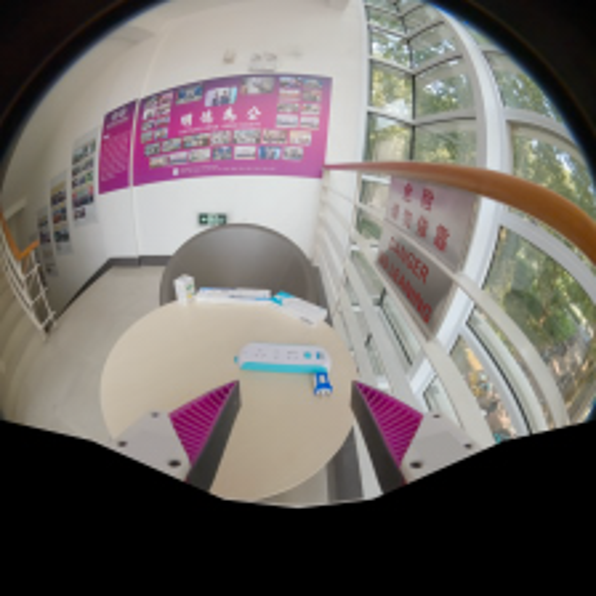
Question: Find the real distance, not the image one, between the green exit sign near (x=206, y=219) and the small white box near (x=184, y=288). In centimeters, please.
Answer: About 202.2 centimeters

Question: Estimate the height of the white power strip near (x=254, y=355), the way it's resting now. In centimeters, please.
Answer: About 3.2 centimeters

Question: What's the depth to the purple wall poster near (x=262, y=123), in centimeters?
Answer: About 179.3 centimeters

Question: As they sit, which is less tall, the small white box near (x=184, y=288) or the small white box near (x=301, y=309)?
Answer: The small white box near (x=301, y=309)

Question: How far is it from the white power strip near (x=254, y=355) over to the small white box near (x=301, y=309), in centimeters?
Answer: About 21.7 centimeters

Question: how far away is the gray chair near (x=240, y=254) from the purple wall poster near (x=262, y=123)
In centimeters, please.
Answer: About 155.8 centimeters

